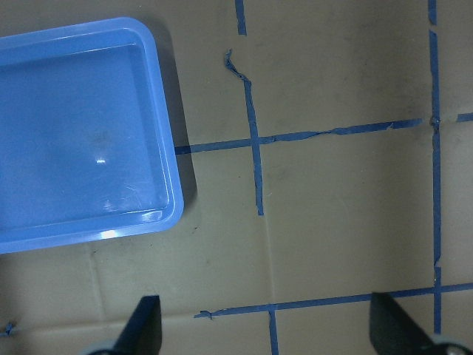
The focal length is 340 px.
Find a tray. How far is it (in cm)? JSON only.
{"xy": [75, 133], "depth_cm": 45.4}
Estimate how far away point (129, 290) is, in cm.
49.4
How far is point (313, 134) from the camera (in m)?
0.452
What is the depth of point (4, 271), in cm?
49.1
